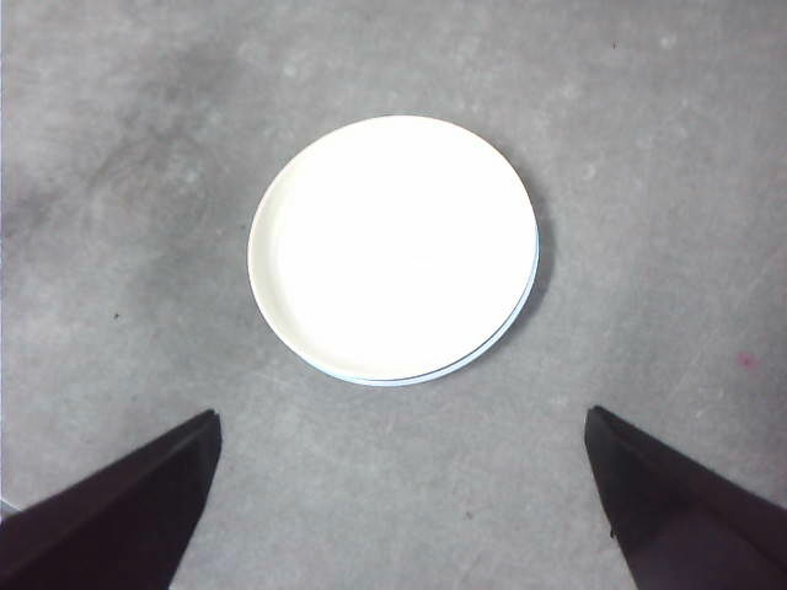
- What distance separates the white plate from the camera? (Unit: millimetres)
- 418 mm.
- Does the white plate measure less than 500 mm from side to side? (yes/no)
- Yes.
